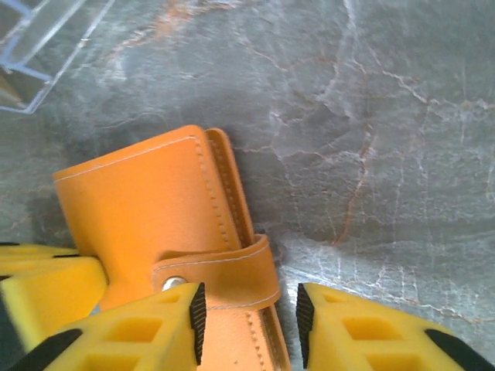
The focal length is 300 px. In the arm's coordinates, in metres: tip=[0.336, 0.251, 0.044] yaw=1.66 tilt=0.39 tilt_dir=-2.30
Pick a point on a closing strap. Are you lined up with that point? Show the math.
Closing strap: at (224, 266)
Where the gripper would land: (256, 288)
Error right in the picture ≈ -0.010 m
Error up in the picture ≈ 0.007 m
Picture right, in the arm's axes = (cos(yaw), sin(yaw)) = (cos(1.66), sin(1.66)) = (-0.089, 0.996)
Picture up, in the arm's axes = (-sin(yaw), cos(yaw)) = (-0.996, -0.089)
Move = error right × picture right + error up × picture up = -0.010 × (-0.089, 0.996) + 0.007 × (-0.996, -0.089) = (-0.006, -0.011) m
Target = tip + move = (0.336, 0.251) + (-0.006, -0.011) = (0.330, 0.240) m
Length of the move = √((-0.006)² + (-0.011)²) = 0.013 m
Lined up (within 0.02 m)? 0.013 < 0.02, so yes
